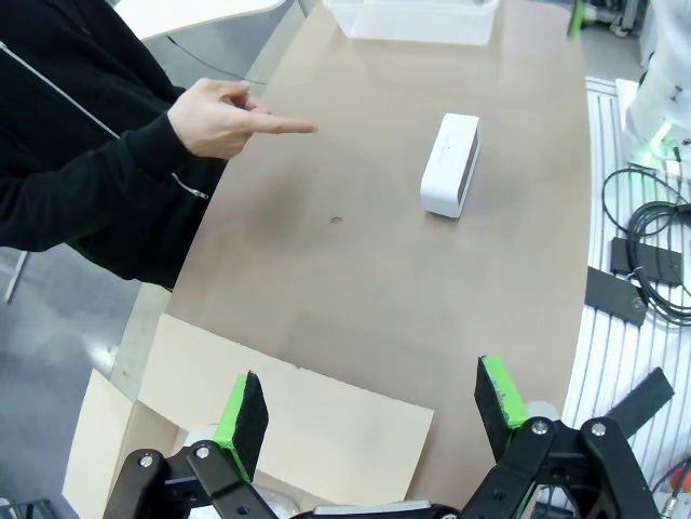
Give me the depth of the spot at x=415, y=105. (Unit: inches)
23.6 inches
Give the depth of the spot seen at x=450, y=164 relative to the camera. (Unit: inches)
18.3 inches
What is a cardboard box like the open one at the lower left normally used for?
Packing, storing or shipping things
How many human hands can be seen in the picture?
There is one human hand in view.
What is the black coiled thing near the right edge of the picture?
A coiled black cable
